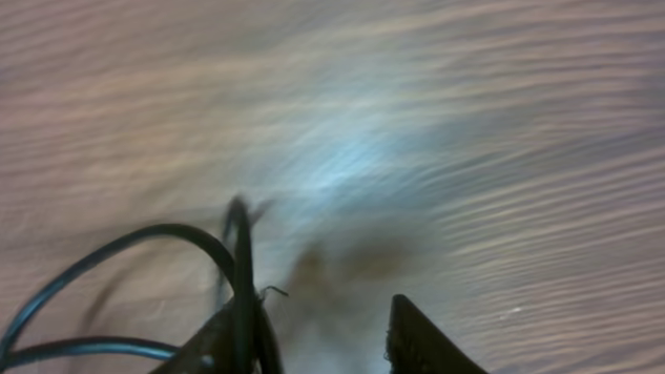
(1) The surface at (x=200, y=223) is how far from the camera?
(1) 0.158 meters (2) 0.088 meters
Solution: 1
(2) What depth would a depth sensor at the camera report for the surface at (x=512, y=102)?
(1) 0.079 meters (2) 0.159 meters (3) 0.316 meters (4) 0.631 meters
Solution: 2
(3) How far from the camera would you say the surface at (x=163, y=136) is?
(1) 0.164 meters (2) 0.044 meters (3) 0.084 meters
Solution: 1
(4) If I drew a straight line from the surface at (x=143, y=174) to the surface at (x=222, y=19), how long would it be?
(1) 0.159 meters (2) 0.546 meters (3) 0.086 meters (4) 0.295 meters
Solution: 3
(5) Next, the distance between the surface at (x=512, y=102) and the surface at (x=111, y=136).
(1) 0.097 meters (2) 0.192 meters
Solution: 2
(6) how far is the surface at (x=163, y=136) from the surface at (x=200, y=223) in real life
(1) 0.158 meters (2) 0.025 meters (3) 0.086 meters (4) 0.047 meters
Solution: 4
